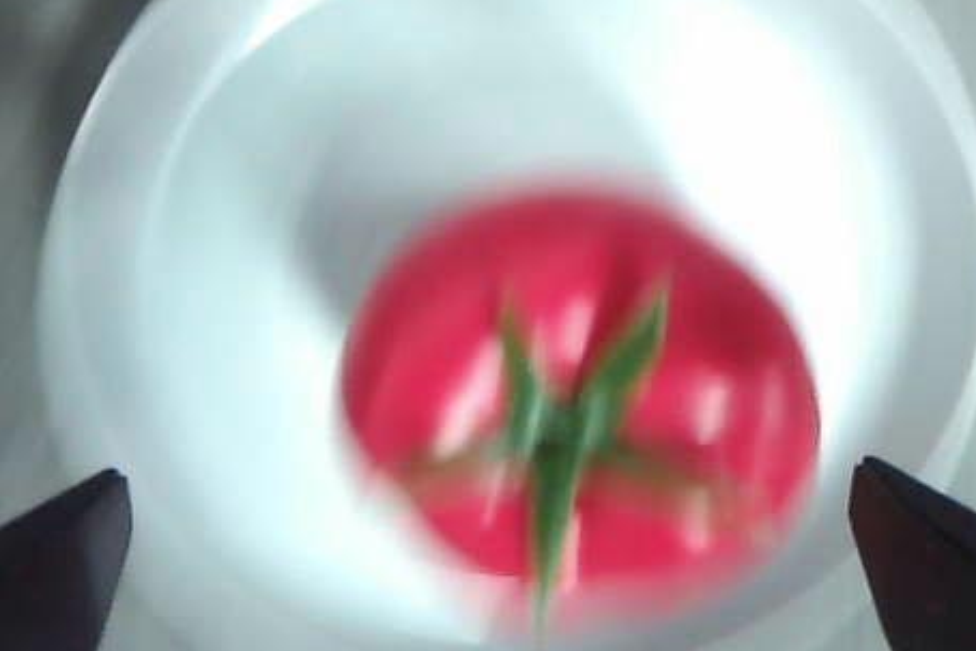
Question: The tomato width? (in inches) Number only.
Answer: 3.1

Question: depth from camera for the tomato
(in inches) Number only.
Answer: 6.0

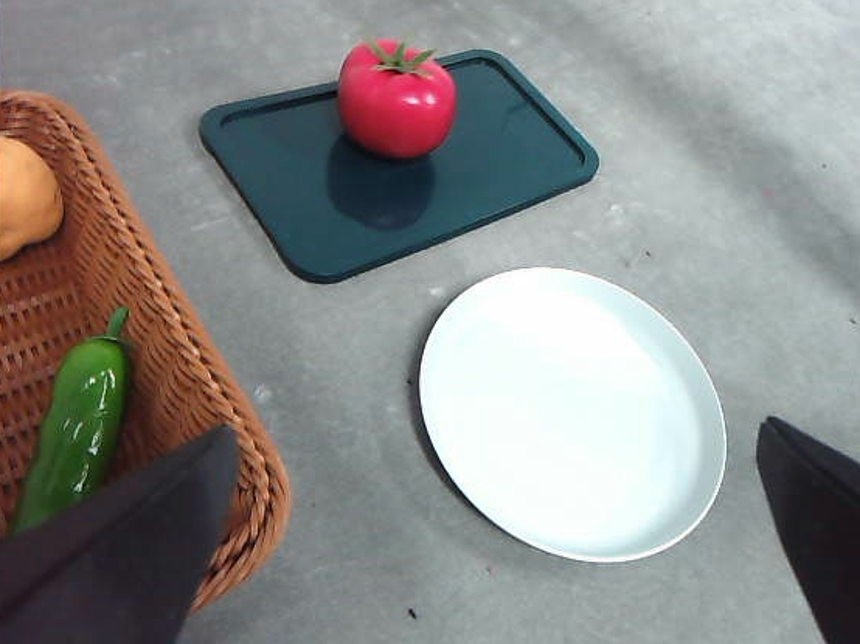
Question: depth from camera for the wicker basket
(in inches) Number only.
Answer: 15.1

